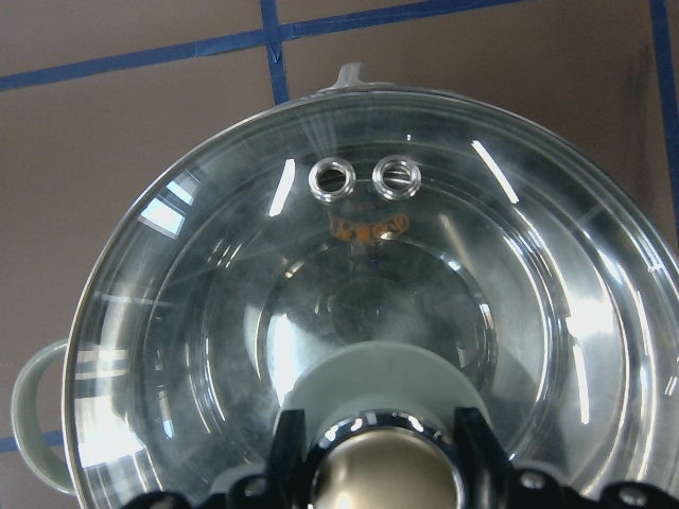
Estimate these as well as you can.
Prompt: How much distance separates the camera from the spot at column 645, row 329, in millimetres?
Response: That's 188 millimetres.

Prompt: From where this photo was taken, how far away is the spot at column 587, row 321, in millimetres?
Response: It's about 211 millimetres away.

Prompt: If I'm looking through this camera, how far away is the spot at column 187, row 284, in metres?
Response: 0.216 metres, roughly.

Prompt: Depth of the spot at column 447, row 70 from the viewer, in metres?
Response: That's 0.307 metres.

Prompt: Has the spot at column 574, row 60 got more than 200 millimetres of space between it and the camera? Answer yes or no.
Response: yes

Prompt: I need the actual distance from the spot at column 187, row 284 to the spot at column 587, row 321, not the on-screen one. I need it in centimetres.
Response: Estimated: 17.5 centimetres.

